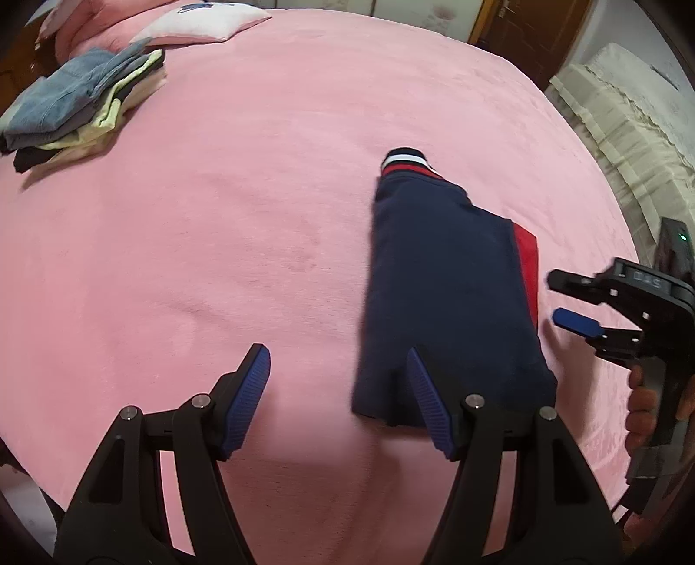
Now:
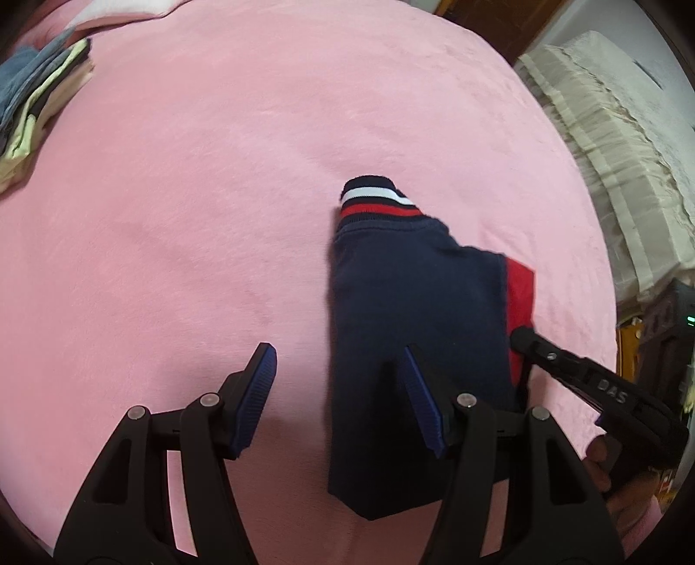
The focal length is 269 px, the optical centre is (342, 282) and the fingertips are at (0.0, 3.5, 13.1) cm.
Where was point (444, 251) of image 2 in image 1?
[463, 207]
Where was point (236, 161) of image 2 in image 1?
[297, 141]
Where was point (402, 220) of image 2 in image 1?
[430, 178]
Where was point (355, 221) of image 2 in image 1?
[395, 173]
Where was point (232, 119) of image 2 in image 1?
[290, 116]
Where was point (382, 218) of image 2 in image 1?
[415, 173]
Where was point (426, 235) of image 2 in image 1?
[449, 191]
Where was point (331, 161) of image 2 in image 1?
[372, 147]
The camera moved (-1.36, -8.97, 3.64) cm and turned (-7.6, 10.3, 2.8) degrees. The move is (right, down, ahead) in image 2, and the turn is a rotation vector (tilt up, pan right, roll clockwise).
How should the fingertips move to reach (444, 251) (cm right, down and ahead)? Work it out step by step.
Match in image 1: (463, 207)
Lens distortion: too large to triangulate
Depth by eye ≈ 18.5 cm
Right of the camera ≈ 7.4 cm
Down from the camera ≈ -2.2 cm
From the fingertips = (right, down, depth) - fingertips = (7.4, -2.2, 18.5) - (0.0, 3.5, 13.1) = (7.4, -5.7, 5.4) cm
If I closed now, would that point be between the fingertips? no
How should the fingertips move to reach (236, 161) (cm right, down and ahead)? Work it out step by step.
Match in image 1: (297, 141)
Lens distortion: too large to triangulate
Depth by eye ≈ 21.1 cm
Right of the camera ≈ -9.6 cm
Down from the camera ≈ -10.9 cm
From the fingertips = (right, down, depth) - fingertips = (-9.6, -10.9, 21.1) - (0.0, 3.5, 13.1) = (-9.6, -14.4, 8.0) cm
If I closed now, would that point be between the fingertips? no
